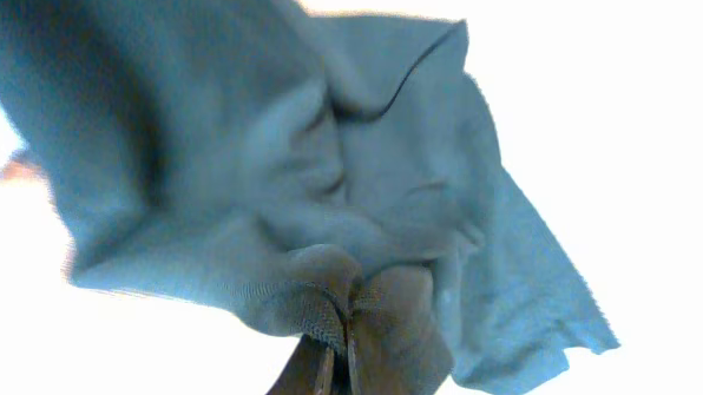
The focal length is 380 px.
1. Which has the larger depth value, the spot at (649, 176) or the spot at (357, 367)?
The spot at (649, 176)
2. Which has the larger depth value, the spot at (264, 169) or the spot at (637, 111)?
The spot at (637, 111)
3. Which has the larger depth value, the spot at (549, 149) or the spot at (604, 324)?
The spot at (549, 149)
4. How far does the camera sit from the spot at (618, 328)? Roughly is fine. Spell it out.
Twenty-eight centimetres
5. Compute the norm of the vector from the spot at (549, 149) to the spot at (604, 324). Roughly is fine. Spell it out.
Fourteen centimetres
